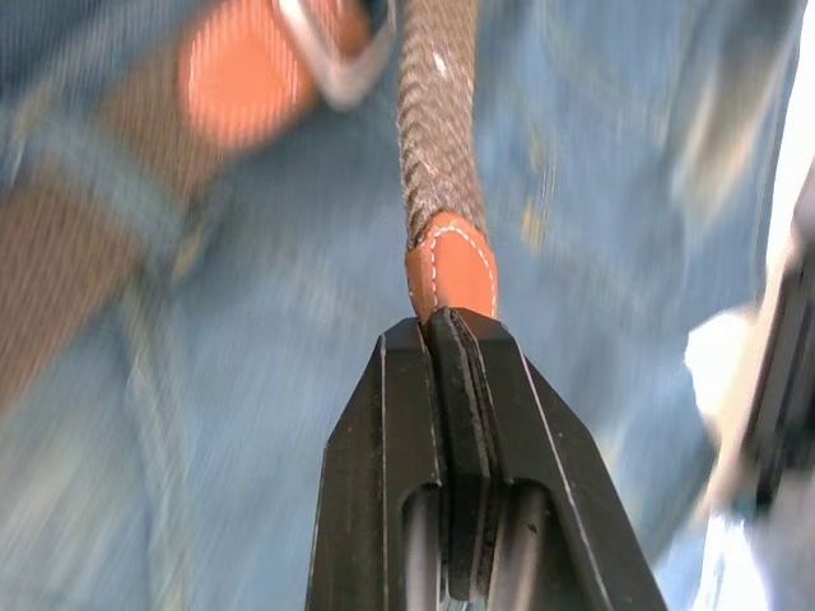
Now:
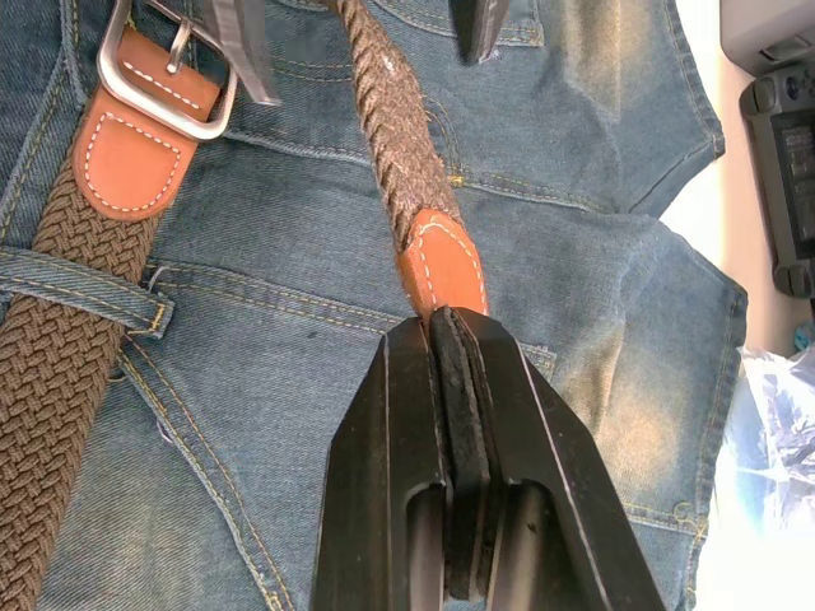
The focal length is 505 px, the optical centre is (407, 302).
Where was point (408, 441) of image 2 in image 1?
on the gripper
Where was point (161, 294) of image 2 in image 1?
[199, 237]
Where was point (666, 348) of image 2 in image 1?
[639, 476]
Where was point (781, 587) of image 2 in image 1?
out of view
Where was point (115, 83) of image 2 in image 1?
out of view
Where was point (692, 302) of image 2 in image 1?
[677, 440]
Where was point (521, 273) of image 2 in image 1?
[552, 357]
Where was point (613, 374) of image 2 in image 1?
hidden
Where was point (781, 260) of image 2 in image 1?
[762, 428]
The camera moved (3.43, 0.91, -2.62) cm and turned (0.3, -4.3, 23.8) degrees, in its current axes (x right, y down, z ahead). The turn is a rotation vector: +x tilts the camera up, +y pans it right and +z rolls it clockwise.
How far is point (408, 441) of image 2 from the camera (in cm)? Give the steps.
In image 1: it moves with the camera, so can't triangulate
Depth by eye ≈ 6.2 cm
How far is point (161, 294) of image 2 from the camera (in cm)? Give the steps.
In image 1: (199, 237)
Lens distortion: small
Without the rotation = (199, 237) rotated by (-0.3, 4.3, -23.8) degrees = (233, 321)
Disparity in x = 233 - 161 = 72 px
Pixels from centre = 233 - 407 = -174 px
Depth = (focal length × move right - pixels from centre × move ahead) / disparity = (505 × 3.43 - (-174) × (-2.62)) / 72 = (1732.15 - 455.88) / 72 = 1276.27 / 72 = 17.7 cm
